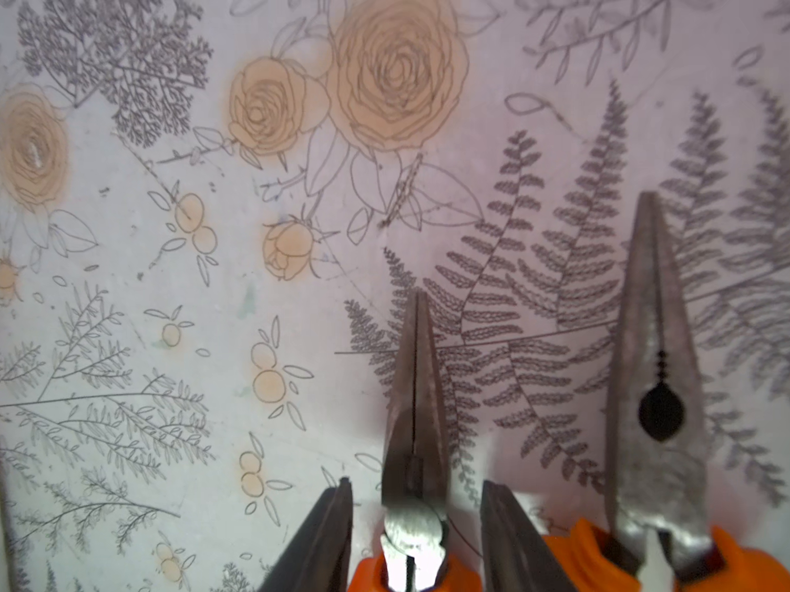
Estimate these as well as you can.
<question>Using the camera on the wrist, should the hand be nudged up or down to point right at the orange-handled pliers at (414, 565)?
1) down
2) up</question>
<answer>1)</answer>
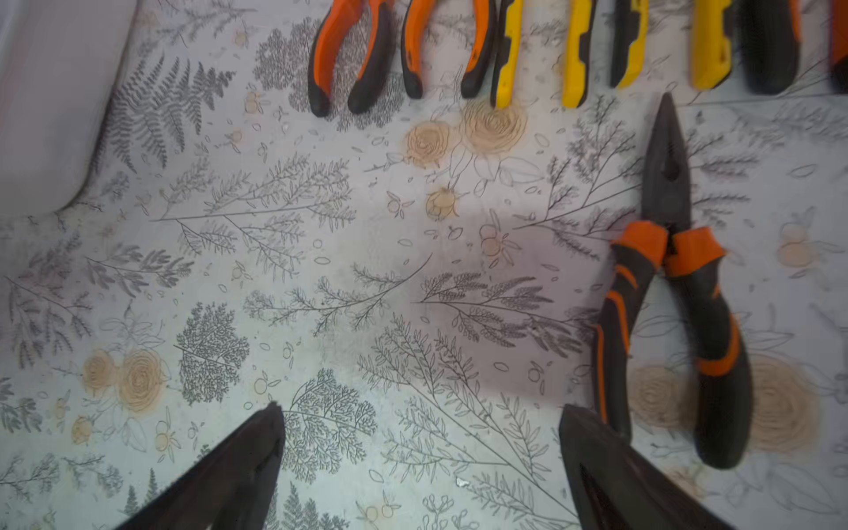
<question>Using the camera on the wrist, should the hand be nudged up or down to point right at the orange-handled pliers at (369, 81)?
1) down
2) up</question>
<answer>2)</answer>
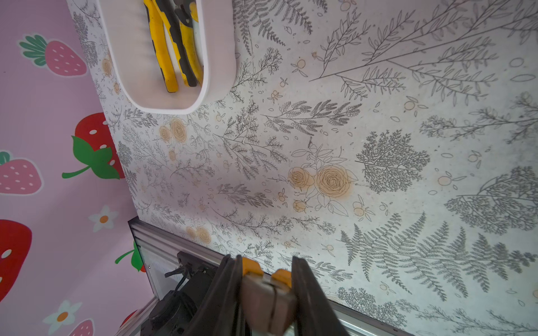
<question>Using the camera on the wrist, should the hand be nudged up or down to point right at the white storage box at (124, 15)?
1) up
2) down</question>
<answer>1)</answer>
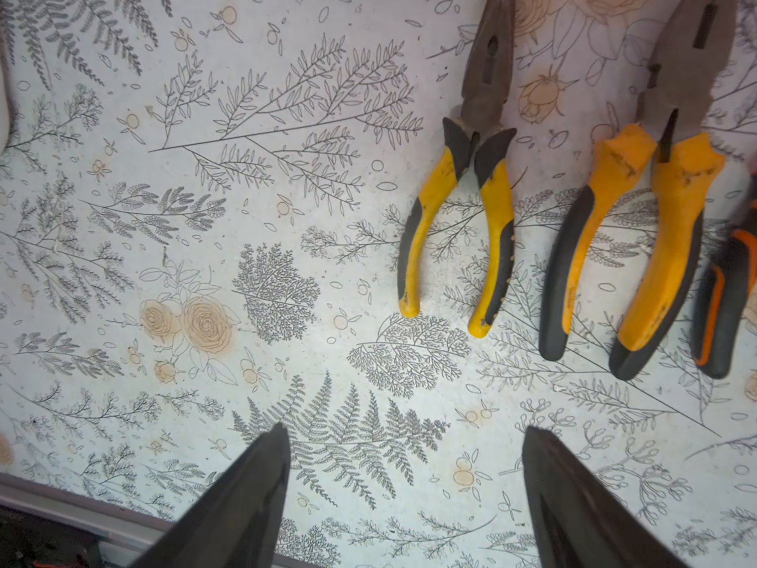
<question>Using the camera on the wrist, should the hand be nudged up or down to point right at the yellow-handled pliers at (486, 83)?
1) up
2) down</question>
<answer>1)</answer>
